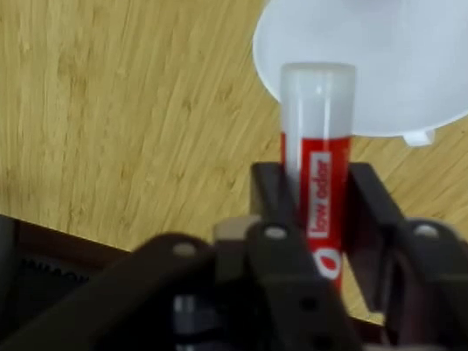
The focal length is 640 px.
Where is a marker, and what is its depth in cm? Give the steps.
Position in the image: (316, 83)
Edges: (285, 173), (346, 176)
Apparent span = √((346 - 285)² + (176 - 173)²) = 61 px
Physical span ≈ 1.5 cm
Depth = focal length × physical span / apparent span = 640 × 1.5 / 61 = 15.7 cm
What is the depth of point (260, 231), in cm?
12.8
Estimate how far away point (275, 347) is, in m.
0.090
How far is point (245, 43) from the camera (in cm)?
31.6
